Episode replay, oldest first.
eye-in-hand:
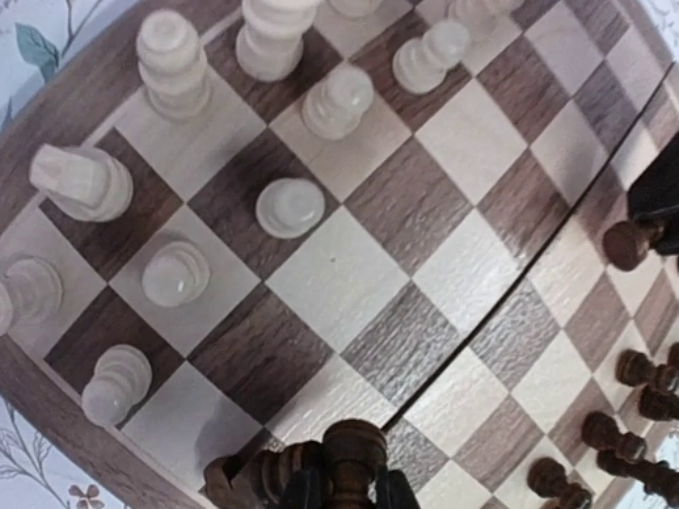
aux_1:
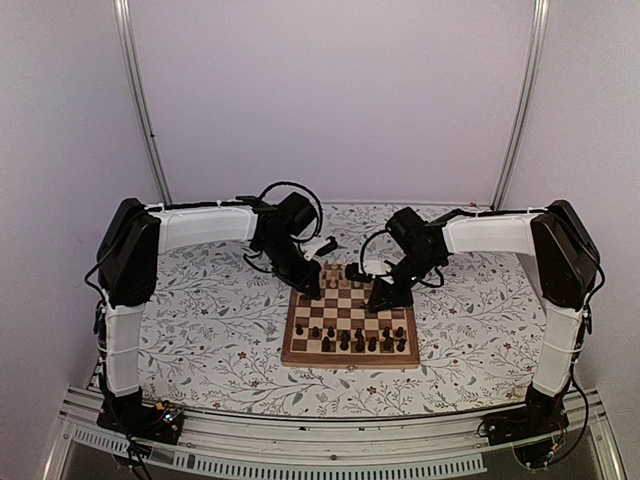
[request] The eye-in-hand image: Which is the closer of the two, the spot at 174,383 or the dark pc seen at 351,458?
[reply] the dark pc seen at 351,458
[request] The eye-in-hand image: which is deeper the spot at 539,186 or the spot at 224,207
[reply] the spot at 539,186
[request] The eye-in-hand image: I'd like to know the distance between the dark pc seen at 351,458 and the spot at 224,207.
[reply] about 2.8 inches
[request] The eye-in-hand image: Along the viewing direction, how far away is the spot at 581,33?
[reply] about 5.6 inches
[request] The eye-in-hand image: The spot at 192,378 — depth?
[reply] about 4.6 inches
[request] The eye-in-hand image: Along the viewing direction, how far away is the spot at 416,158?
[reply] about 5.1 inches
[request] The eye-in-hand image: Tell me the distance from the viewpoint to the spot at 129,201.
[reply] about 4.2 inches
